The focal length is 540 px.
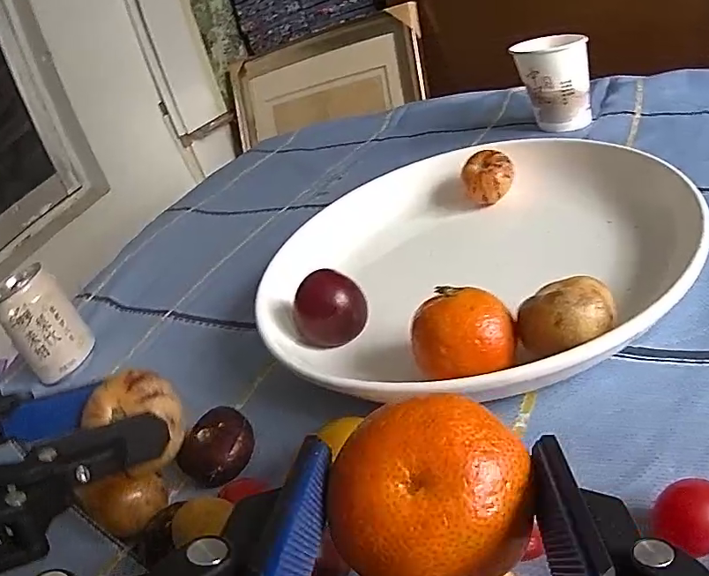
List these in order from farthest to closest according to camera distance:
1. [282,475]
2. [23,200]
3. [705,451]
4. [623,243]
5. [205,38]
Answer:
[205,38] > [23,200] > [623,243] > [282,475] > [705,451]

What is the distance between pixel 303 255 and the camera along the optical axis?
1.183 feet

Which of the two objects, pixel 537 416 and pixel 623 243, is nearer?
pixel 537 416

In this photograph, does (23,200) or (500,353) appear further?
(23,200)

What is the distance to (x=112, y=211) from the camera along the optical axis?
1.435 meters

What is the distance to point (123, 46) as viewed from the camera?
54.88 inches

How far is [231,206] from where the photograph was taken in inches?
23.75

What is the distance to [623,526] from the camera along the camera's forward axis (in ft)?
0.240

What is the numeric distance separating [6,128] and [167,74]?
52.1 centimetres

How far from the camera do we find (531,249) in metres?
0.314

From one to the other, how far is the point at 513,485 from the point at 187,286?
1.357ft

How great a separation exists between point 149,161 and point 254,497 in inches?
63.11

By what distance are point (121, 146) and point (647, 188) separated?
147.8cm

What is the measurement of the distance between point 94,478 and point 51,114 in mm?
1504

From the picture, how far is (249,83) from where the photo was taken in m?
1.604

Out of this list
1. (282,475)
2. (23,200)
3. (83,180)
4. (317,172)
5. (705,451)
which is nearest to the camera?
(705,451)

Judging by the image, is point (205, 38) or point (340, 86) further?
point (205, 38)

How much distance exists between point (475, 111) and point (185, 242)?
0.352m

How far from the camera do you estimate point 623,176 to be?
12.36 inches

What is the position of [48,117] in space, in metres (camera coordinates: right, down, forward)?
(-0.881, -0.481, 1.317)

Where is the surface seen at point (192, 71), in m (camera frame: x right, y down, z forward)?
(-0.533, -0.685, 1.591)

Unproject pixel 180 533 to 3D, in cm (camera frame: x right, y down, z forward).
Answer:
(-6.6, 8.7, 17.7)

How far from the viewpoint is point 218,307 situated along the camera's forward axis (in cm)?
41.2
